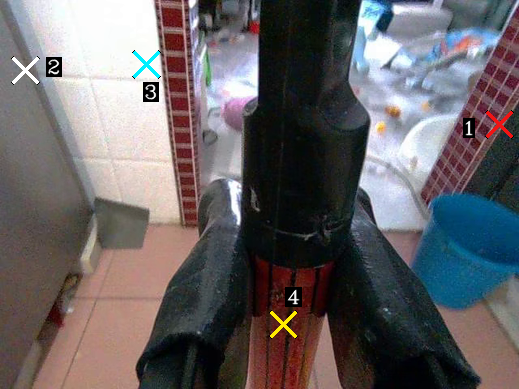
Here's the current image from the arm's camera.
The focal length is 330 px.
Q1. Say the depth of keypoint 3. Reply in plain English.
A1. Looking through the camera, keypoint 3 is about 741 millimetres away.

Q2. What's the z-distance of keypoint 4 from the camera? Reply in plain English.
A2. Keypoint 4 sits 80 millimetres from the camera.

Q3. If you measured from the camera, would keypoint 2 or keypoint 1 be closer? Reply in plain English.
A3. Comparing keypoint 2 with keypoint 1, the nearer to the camera is keypoint 2.

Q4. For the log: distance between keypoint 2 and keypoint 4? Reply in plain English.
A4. Taking depth into account, keypoint 2 and keypoint 4 are 824 millimetres apart.

